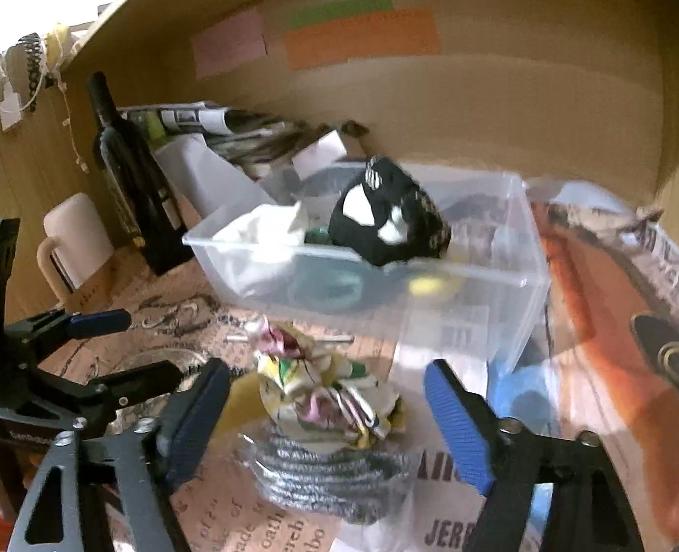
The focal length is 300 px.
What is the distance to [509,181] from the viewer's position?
240 millimetres

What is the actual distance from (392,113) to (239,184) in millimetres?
215

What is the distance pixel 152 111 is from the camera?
30.4 centimetres

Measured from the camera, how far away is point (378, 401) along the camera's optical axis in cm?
12.5

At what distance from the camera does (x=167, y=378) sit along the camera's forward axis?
137mm

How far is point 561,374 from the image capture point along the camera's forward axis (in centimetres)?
15.4

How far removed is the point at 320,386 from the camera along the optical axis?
11.8 cm

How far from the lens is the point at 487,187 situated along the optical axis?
256 millimetres

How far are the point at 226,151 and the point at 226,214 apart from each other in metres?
0.12

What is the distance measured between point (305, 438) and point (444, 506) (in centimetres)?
7.9

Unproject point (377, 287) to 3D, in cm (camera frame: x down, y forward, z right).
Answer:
(0.6, 17.4, 2.2)

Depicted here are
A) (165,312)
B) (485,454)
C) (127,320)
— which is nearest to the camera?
(485,454)

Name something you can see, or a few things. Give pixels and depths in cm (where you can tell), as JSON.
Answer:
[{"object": "dark wine bottle", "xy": [132, 191], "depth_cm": 29.4}, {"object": "clear plastic bin", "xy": [506, 294]}, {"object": "white mug", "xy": [73, 246], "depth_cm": 27.5}, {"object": "white cloth", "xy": [267, 228], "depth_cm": 23.4}, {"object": "crumpled floral cloth", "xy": [328, 384], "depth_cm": 12.3}, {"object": "plastic bag", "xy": [328, 477], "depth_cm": 10.5}]

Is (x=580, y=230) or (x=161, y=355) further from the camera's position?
(x=580, y=230)

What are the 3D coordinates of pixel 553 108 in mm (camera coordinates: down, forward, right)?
(-202, 254, 257)

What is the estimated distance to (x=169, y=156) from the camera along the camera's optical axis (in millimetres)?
309

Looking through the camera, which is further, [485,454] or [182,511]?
[182,511]

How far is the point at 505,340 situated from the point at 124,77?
0.61 meters
